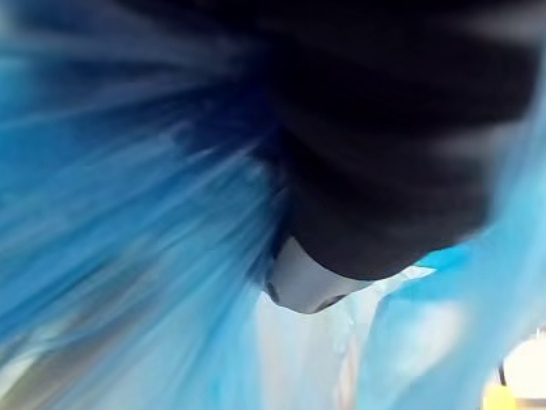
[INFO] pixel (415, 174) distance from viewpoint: 6.6 cm
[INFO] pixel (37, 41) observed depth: 7.8 cm
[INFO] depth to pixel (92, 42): 7.8 cm
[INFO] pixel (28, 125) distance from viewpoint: 8.3 cm
